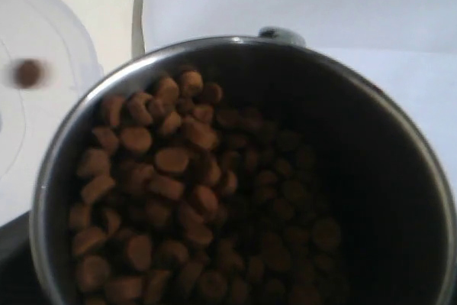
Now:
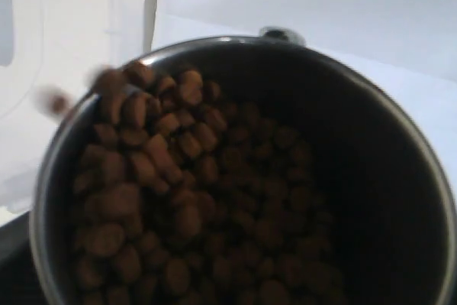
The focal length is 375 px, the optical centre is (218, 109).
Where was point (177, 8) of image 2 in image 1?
[162, 36]
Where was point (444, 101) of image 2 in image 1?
[431, 72]
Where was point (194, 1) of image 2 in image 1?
[176, 27]
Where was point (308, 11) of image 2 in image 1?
[283, 13]
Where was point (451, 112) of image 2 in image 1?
[440, 81]
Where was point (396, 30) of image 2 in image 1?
[370, 13]
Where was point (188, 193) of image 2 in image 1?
moved
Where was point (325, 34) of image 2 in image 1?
[303, 31]
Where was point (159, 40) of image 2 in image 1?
hidden
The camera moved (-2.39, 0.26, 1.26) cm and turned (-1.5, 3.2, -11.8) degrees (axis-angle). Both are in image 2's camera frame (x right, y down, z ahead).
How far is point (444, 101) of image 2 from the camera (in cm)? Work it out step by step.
In image 1: (431, 72)
Lens distortion: small
With the camera's turn undone = (431, 72) rotated by (1.5, -3.2, 11.8) degrees = (408, 104)
Disparity in x = 408 - 444 = -36 px
Pixels from centre = 408 - 218 = 190 px
Depth = (focal length · move right - pixels from centre · move ahead) / disparity = (375 · (-2.39) - 190 · 1.26) / (-36) = (-896.25 - 239.4) / (-36) = -1135.65 / (-36) = 31.5 cm
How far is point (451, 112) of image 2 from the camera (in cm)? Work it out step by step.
In image 1: (440, 81)
Lens distortion: small
With the camera's turn undone = (440, 81) rotated by (1.5, -3.2, 11.8) degrees = (415, 115)
Disparity in x = 415 - 451 = -36 px
Pixels from centre = 415 - 218 = 197 px
Depth = (focal length · move right - pixels from centre · move ahead) / disparity = (375 · (-2.39) - 197 · 1.26) / (-36) = (-896.25 - 248.22) / (-36) = -1144.47 / (-36) = 31.8 cm
